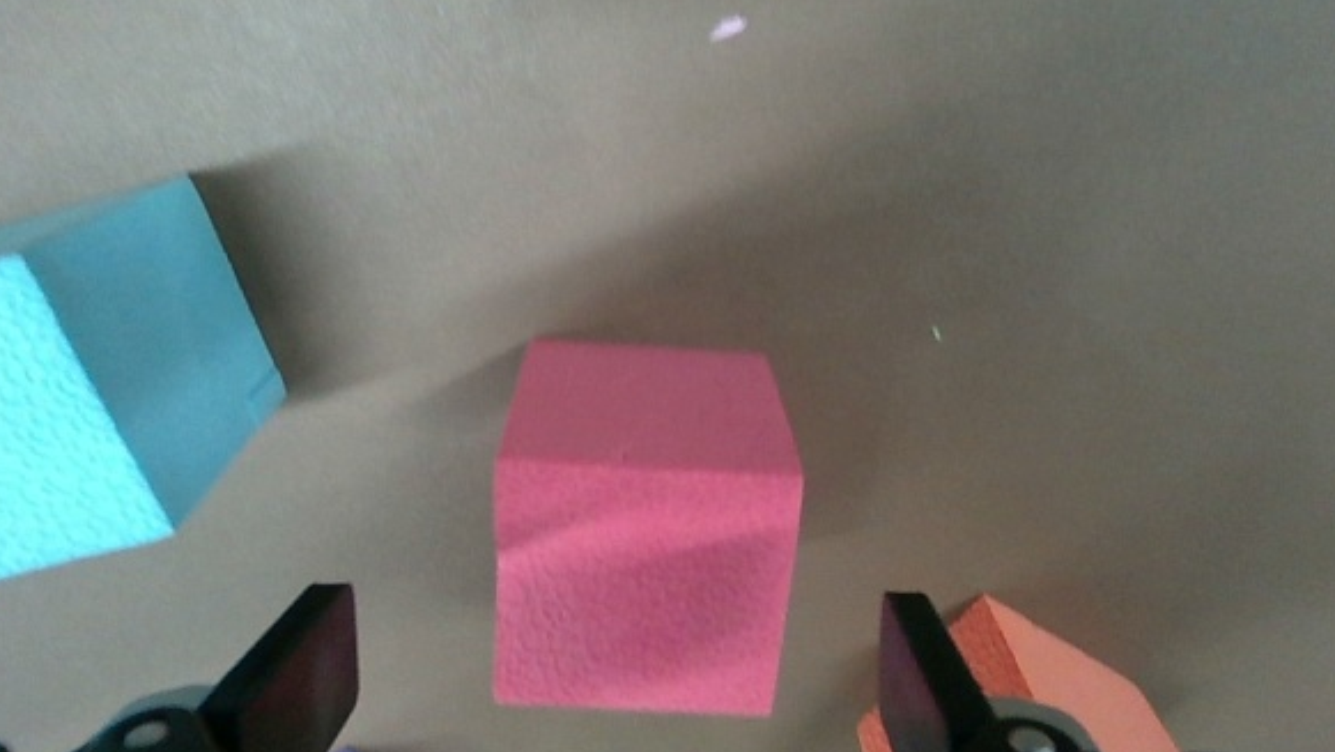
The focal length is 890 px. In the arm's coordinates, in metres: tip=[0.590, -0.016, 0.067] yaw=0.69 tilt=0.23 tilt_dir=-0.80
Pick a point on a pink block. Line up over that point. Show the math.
Pink block: at (646, 467)
Where the gripper would land: (622, 587)
Error right in the image ≈ 0.006 m
Error up in the image ≈ 0.026 m
Image right, in the arm's axes = (cos(yaw), sin(yaw)) = (cos(0.69), sin(0.69)) = (0.771, 0.637)
Image up, in the arm's axes = (-sin(yaw), cos(yaw)) = (-0.637, 0.771)
Move = error right × image right + error up × image up = 0.006 × (0.771, 0.637) + 0.026 × (-0.637, 0.771) = (-0.012, 0.024) m
New position = tip + move = (0.590, -0.016) + (-0.012, 0.024) = (0.578, 0.008) m
Length of the move = √((-0.012)² + 0.024²) = 0.027 m
Lined up before the move (within 0.02 m)? 0.027 ≥ 0.02, so no
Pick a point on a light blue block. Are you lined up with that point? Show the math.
Light blue block: at (104, 369)
Where the gripper would land: (622, 587)
Error right in the image ≈ -0.093 m
Error up in the image ≈ 0.049 m
Image right, in the arm's axes = (cos(yaw), sin(yaw)) = (cos(0.69), sin(0.69)) = (0.771, 0.637)
Image up, in the arm's axes = (-sin(yaw), cos(yaw)) = (-0.637, 0.771)
Move = error right × image right + error up × image up = -0.093 × (0.771, 0.637) + 0.049 × (-0.637, 0.771) = (-0.103, -0.021) m
New position = tip + move = (0.590, -0.016) + (-0.103, -0.021) = (0.487, -0.037) m
Length of the move = √((-0.103)² + (-0.021)²) = 0.105 m
Lined up (within 0.02 m)? 0.105 ≥ 0.02, so no
